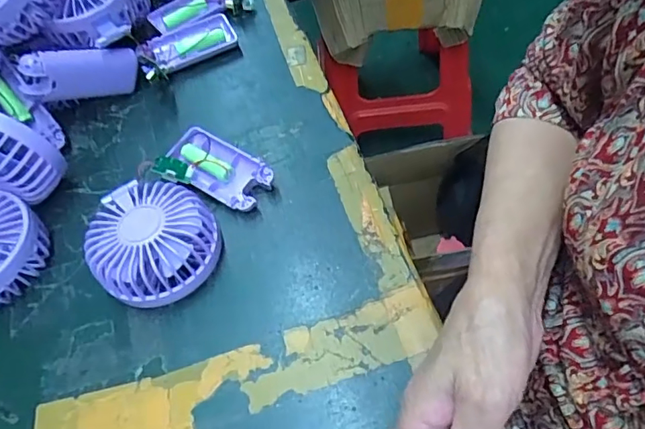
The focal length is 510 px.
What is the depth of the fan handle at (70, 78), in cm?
44.7
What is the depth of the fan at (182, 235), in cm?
38.3
